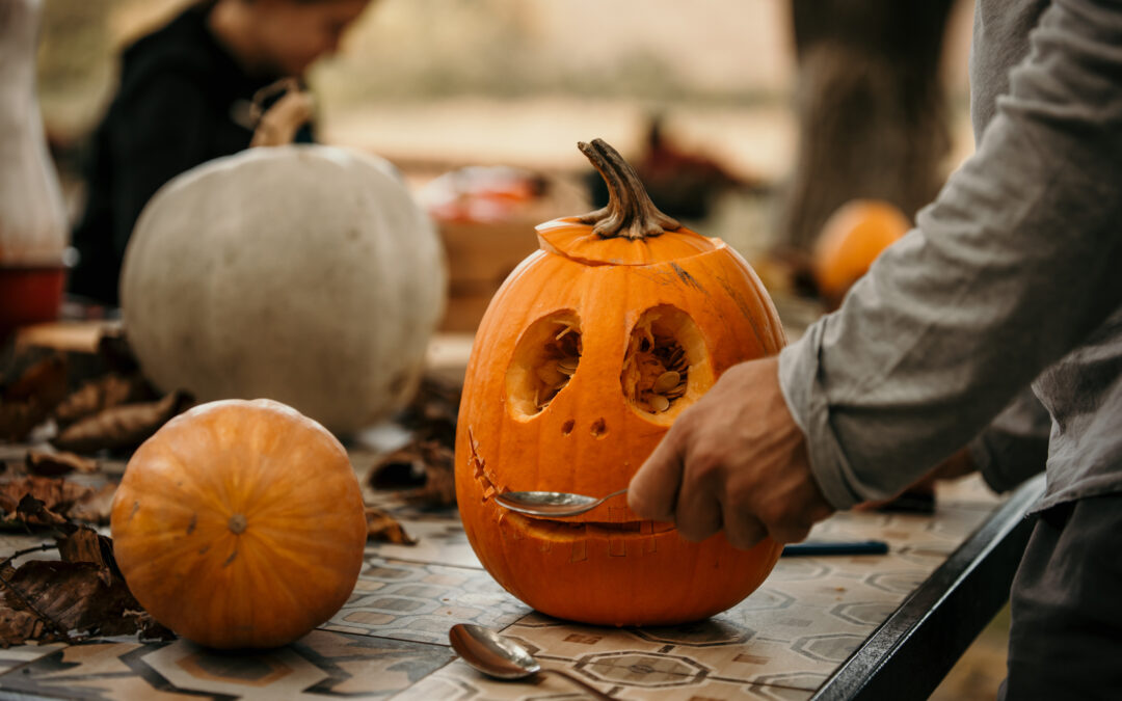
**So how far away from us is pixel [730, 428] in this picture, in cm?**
80.7

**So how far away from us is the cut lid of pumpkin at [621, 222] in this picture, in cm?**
103.2

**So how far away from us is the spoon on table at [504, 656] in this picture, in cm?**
91.6

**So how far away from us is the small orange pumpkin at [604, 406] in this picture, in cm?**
98.2

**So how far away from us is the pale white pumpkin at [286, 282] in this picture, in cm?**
144.1

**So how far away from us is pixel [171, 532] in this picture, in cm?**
91.4

